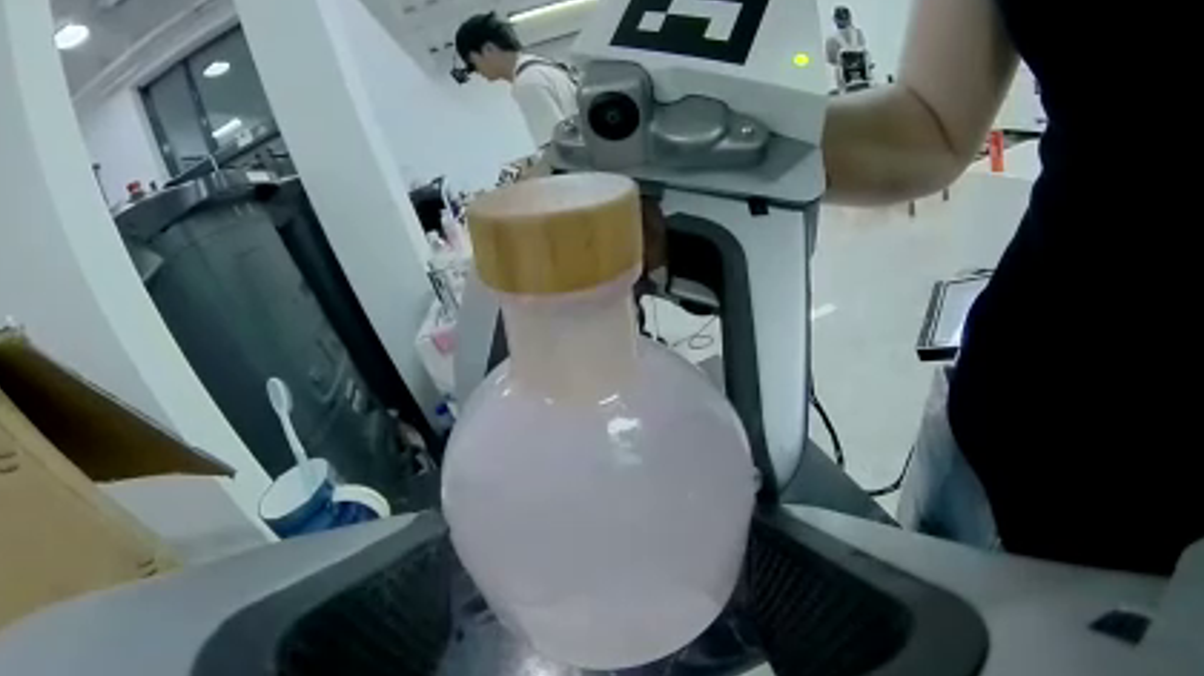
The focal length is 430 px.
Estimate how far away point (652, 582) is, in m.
0.091
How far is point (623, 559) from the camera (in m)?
0.087
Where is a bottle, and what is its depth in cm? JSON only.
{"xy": [600, 474], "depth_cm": 8.4}
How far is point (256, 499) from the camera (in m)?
0.541
